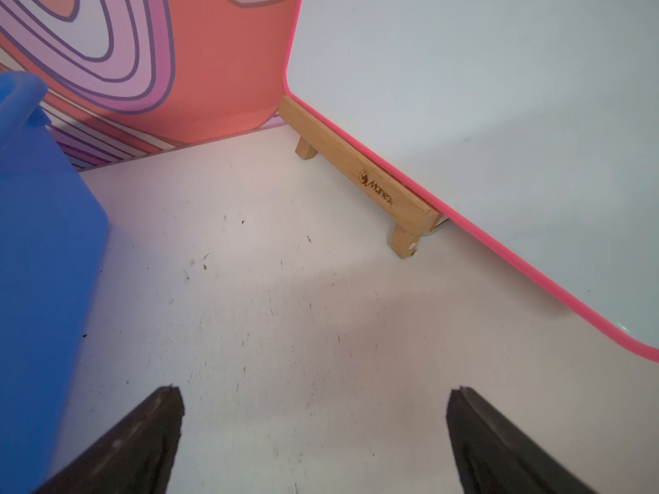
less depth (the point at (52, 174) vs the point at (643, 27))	point at (643, 27)
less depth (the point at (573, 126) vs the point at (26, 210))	point at (573, 126)
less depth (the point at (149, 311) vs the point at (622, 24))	point at (622, 24)
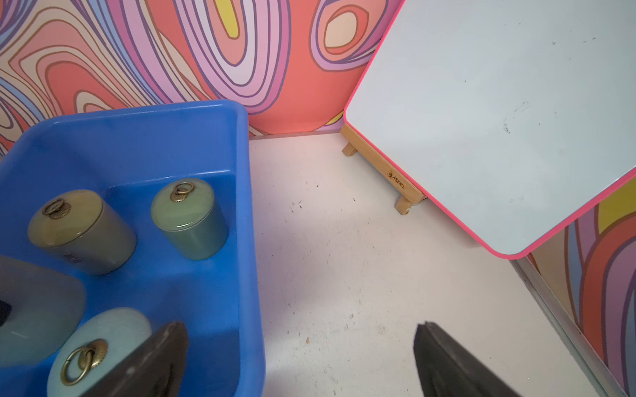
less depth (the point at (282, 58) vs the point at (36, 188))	point at (36, 188)
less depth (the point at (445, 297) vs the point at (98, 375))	point at (98, 375)
